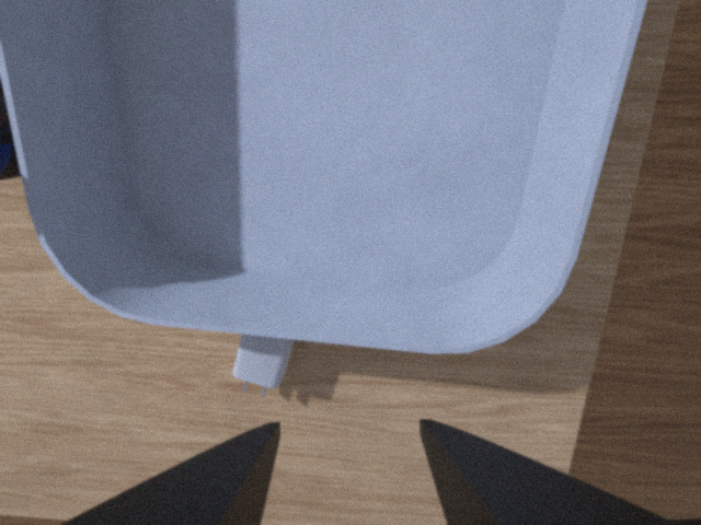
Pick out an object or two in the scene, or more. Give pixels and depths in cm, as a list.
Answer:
- plug (262, 360): 25.5 cm
- bin (317, 159): 24.0 cm

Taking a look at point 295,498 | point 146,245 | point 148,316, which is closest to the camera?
point 148,316

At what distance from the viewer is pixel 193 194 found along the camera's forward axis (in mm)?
253

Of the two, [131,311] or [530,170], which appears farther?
[530,170]

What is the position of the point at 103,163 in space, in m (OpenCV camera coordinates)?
(-0.138, -0.055, 0.231)

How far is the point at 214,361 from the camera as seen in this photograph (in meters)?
0.298

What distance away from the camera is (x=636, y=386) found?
1125mm

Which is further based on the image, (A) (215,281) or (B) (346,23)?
(A) (215,281)

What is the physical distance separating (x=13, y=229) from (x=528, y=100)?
329 millimetres

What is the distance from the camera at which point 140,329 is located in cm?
29.4

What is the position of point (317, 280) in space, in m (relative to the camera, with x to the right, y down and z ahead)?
(-0.021, 0.011, 0.262)

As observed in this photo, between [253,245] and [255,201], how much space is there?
28 mm

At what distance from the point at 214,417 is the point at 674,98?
1083 millimetres

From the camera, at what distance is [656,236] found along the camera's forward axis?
0.985 metres

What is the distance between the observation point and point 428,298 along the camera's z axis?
24.7 centimetres

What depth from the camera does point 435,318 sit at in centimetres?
22.2

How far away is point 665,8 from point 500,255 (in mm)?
145

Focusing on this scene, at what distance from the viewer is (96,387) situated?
0.315 m
